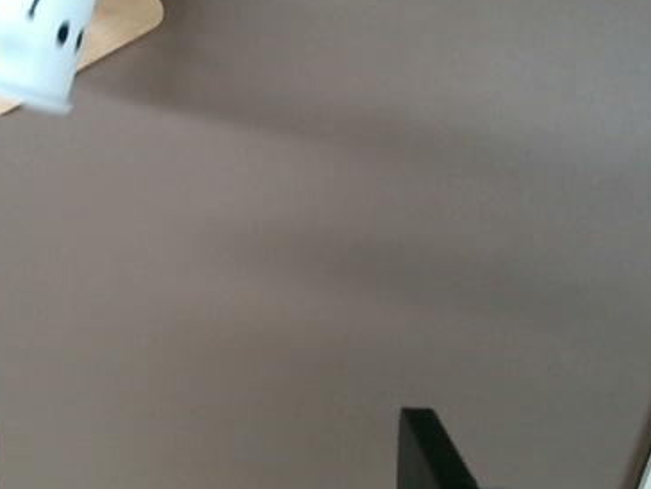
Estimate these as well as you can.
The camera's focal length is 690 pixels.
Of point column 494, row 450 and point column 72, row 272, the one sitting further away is point column 494, row 450.
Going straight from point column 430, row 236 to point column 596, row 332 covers 16.9 cm.
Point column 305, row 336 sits 59.0 cm from the camera.
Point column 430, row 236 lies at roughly 58.3 cm from the camera.
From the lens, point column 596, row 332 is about 62.4 cm away.
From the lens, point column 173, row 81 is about 52.3 cm away.
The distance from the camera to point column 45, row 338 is 55.9 cm.
